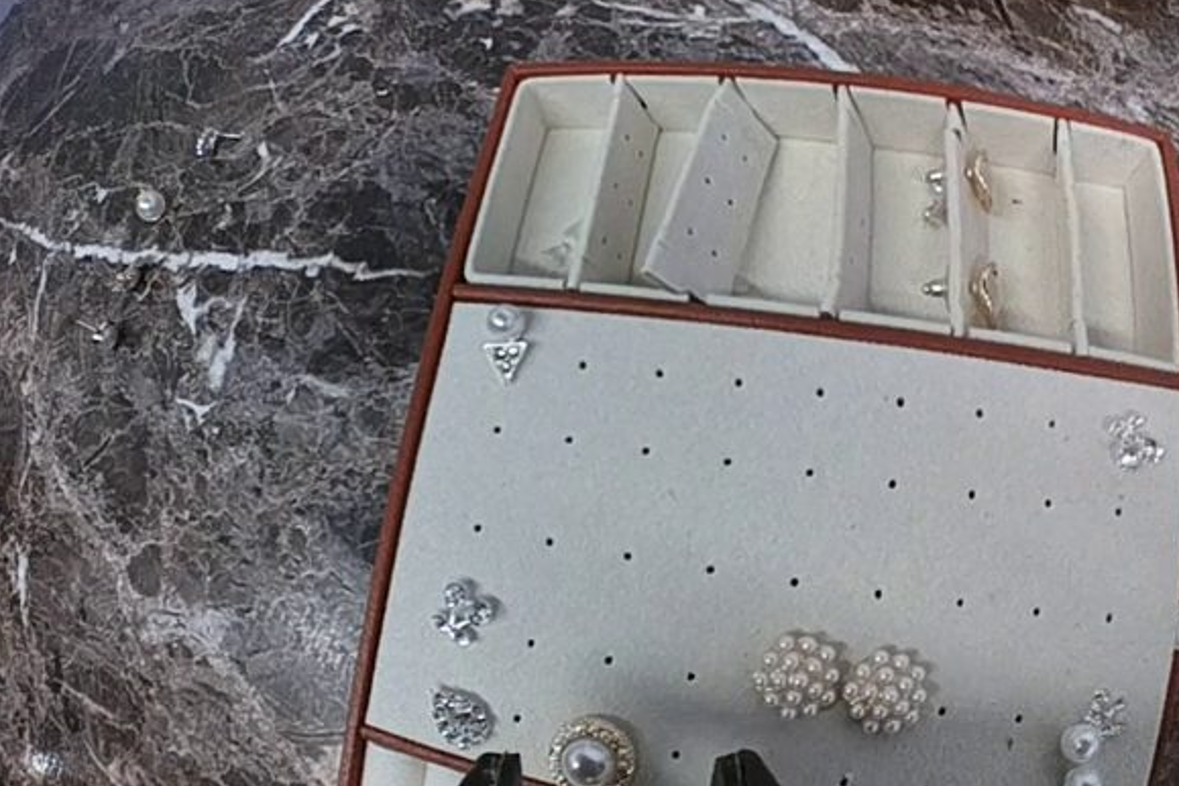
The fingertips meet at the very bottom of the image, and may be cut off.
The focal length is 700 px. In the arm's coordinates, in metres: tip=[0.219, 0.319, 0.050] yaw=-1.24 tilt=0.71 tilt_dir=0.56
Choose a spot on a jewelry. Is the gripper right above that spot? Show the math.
Jewelry: pixel (595, 754)
Going straight down, the gripper lands at: (637, 757)
Error right in the image ≈ -0.007 m
Error up in the image ≈ 0.000 m
Image right, in the arm's axes = (cos(yaw), sin(yaw)) = (cos(-1.24), sin(-1.24)) = (0.325, -0.946)
Image up, in the arm's axes = (-sin(yaw), cos(yaw)) = (0.946, 0.325)
Move = error right × image right + error up × image up = -0.007 × (0.325, -0.946) + 0.000 × (0.946, 0.325) = (-0.002, 0.007) m
Goal = tip + move = (0.219, 0.319) + (-0.002, 0.007) = (0.217, 0.326) m
Distance to move = √((-0.002)² + 0.007²) = 0.007 m
Lined up (within 0.02 m)? 0.007 < 0.02, so yes
